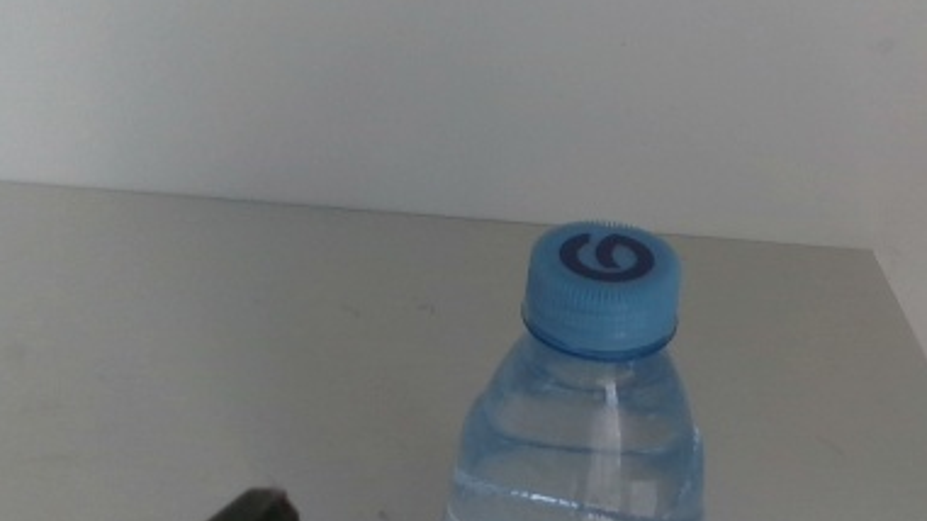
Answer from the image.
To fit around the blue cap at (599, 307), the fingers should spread 29 mm.
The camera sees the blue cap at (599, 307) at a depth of 208 mm.
